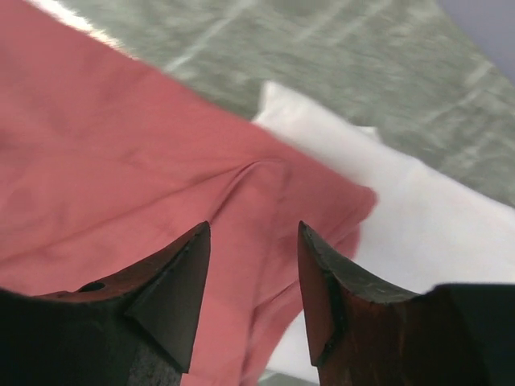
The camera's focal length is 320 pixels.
[request] How far must the end effector move forward until its tips are level with the red cloth at 117,160?
[reply] Approx. 69 mm.
[request] Which way should I jog the tool to line it up with the red cloth at 117,160, left or right?
[reply] Left.
